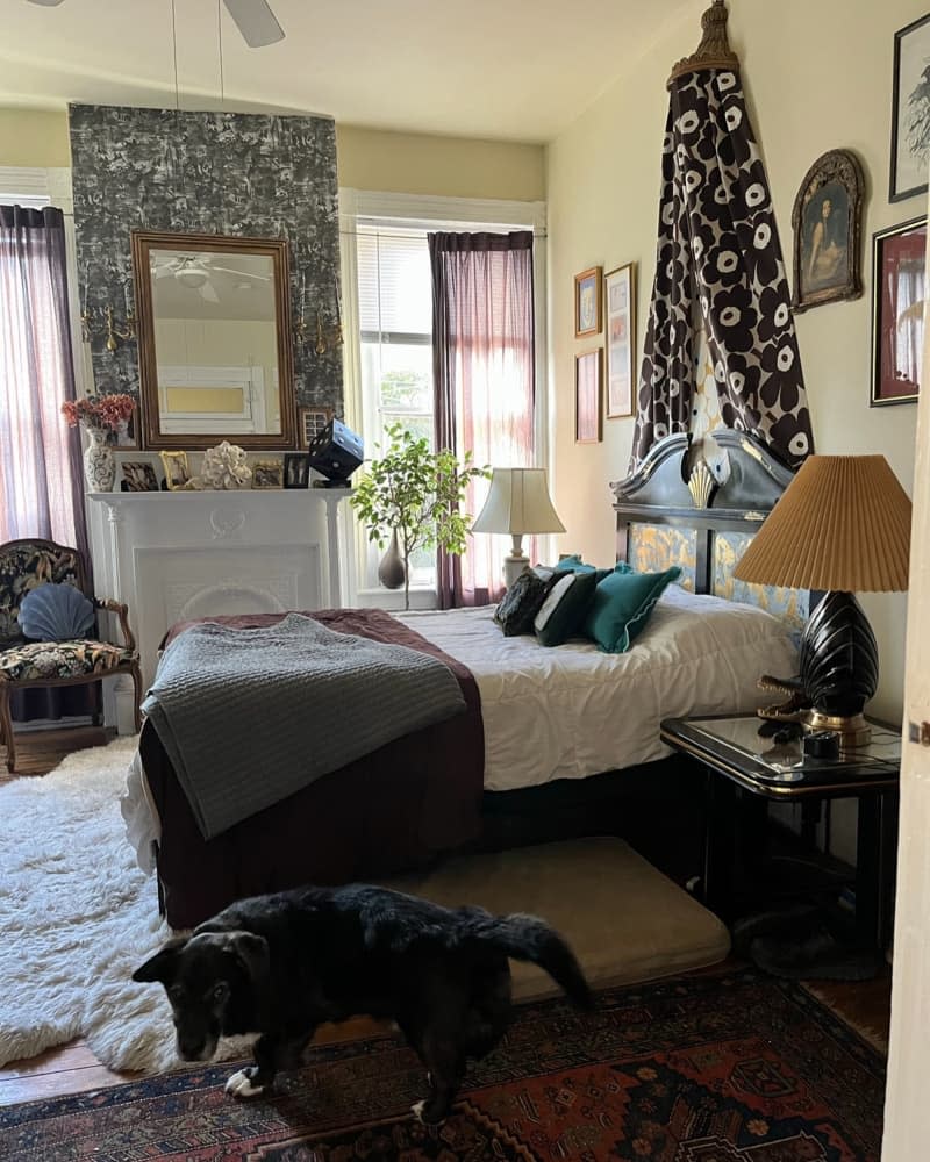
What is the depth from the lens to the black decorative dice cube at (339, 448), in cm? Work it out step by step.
Edge pixels: (354, 432), (319, 475)
Physical size across the view ≈ 29.3 cm
Apparent size = √((354 − 319)² + (475 − 432)²) = 55 px
Focal length ≈ 870 px
Distance = focal length × physical size / apparent size = 870 × 29.3 / 55 = 463.5 cm
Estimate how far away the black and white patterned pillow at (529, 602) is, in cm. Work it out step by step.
Edge pixels: (540, 569), (506, 637)
Physical size across the view ≈ 29.5 cm
Apparent size = √((540 − 506)² + (637 − 569)²) = 76 px
Distance = focal length × physical size / apparent size = 870 × 29.5 / 76 = 337.7 cm
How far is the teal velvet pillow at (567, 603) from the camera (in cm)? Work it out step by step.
Edge pixels: (584, 571), (547, 646)
Physical size across the view ≈ 30.4 cm
Apparent size = √((584 − 547)² + (646 − 571)²) = 84 px
Distance = focal length × physical size / apparent size = 870 × 30.4 / 84 = 314.9 cm
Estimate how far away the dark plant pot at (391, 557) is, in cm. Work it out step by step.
Edge pixels: (394, 531), (397, 589)
Physical size across the view ≈ 33.2 cm
Apparent size = √((397 − 394)² + (589 − 531)²) = 58 px
Distance = focal length × physical size / apparent size = 870 × 33.2 / 58 = 498.0 cm
